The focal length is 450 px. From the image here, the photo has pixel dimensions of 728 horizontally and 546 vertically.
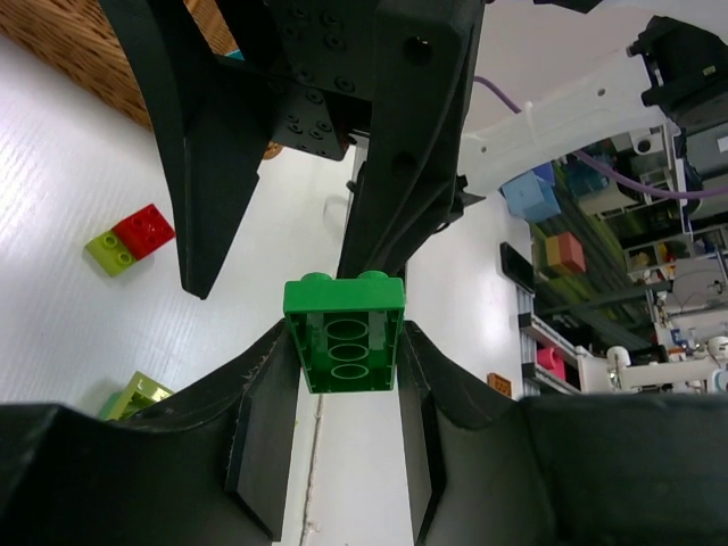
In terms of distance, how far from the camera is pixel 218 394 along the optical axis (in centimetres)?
8.5

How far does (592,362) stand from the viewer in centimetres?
105.2

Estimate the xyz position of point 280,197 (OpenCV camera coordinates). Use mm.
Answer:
(-100, -86, 506)

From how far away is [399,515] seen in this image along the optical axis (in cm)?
51.5

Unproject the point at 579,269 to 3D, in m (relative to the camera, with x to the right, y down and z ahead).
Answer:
(1.274, -0.027, 2.675)

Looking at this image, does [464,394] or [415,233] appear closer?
[464,394]

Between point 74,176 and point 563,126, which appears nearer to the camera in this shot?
point 74,176

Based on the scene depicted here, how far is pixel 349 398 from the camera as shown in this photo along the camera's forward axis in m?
0.504

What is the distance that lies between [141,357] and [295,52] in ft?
0.964

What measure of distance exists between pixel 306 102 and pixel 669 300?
10.916 ft

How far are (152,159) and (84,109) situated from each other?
62mm

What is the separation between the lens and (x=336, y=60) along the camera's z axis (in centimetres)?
13.9

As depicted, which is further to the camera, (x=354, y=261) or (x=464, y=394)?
(x=354, y=261)

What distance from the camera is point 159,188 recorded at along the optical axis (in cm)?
39.7

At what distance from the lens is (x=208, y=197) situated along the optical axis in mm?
171

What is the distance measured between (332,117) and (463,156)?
33.8cm

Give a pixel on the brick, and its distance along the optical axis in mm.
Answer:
(344, 336), 133 mm

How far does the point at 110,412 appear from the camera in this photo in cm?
29.7
